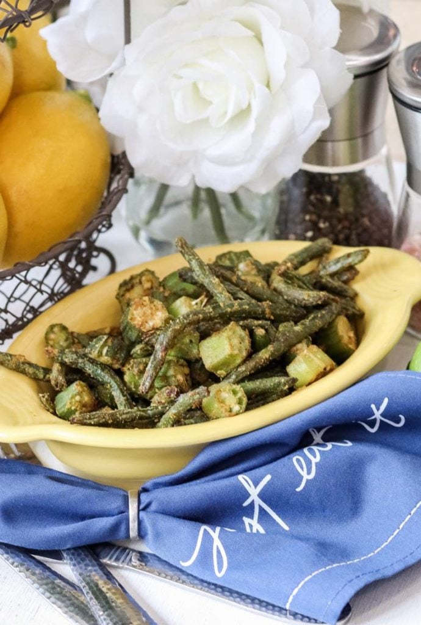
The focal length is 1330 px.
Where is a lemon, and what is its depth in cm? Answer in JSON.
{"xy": [33, 60], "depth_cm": 79.3}
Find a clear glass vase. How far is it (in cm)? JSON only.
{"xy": [196, 215], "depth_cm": 86.9}
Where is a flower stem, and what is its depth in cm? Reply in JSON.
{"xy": [216, 215], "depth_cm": 85.1}
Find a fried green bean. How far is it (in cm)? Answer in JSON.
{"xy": [208, 315], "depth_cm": 71.6}
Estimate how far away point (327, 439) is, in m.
0.707
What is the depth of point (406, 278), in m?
0.761
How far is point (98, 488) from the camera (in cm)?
69.0
